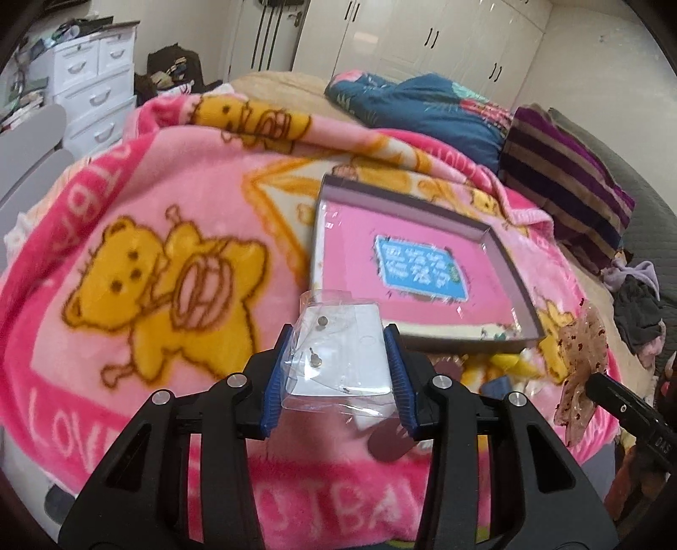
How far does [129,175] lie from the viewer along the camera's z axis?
0.744 feet

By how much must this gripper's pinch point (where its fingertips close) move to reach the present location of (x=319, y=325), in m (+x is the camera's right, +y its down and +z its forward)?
(-0.008, -0.009, -0.013)

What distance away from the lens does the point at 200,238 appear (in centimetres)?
25.4

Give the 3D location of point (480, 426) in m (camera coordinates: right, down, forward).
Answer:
(0.046, 0.051, 0.064)

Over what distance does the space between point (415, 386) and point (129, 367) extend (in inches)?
8.17

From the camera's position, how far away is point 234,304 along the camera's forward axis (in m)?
0.217

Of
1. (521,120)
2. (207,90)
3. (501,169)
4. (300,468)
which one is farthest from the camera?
(207,90)

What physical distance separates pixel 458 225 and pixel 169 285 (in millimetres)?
417

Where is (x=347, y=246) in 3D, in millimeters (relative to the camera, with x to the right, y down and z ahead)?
(10, -27, 306)

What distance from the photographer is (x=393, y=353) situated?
100 millimetres

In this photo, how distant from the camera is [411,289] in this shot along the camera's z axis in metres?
0.288

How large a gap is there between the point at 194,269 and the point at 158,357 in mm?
94

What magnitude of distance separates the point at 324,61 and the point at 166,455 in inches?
108.41

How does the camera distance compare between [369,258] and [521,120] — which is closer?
[369,258]

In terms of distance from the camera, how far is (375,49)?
70.50 inches

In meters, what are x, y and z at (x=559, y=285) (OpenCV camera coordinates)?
(0.475, 0.035, 0.409)

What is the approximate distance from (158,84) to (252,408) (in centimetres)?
186.2

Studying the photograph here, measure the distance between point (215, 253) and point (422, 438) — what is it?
9.78 inches

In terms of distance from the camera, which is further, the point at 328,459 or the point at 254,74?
the point at 254,74

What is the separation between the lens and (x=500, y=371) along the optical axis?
246mm

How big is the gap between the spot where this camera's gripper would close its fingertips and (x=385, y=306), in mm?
139

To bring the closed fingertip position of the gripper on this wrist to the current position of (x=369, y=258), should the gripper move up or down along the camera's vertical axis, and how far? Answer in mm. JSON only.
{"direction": "up", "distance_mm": 48}

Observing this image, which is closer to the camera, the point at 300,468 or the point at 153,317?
the point at 300,468

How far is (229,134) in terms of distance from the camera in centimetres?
35.5

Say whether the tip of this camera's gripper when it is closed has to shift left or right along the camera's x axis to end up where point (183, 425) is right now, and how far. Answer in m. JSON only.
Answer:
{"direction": "left", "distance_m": 0.048}

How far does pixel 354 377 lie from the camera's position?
95 millimetres

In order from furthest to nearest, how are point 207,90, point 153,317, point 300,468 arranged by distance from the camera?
point 207,90, point 153,317, point 300,468
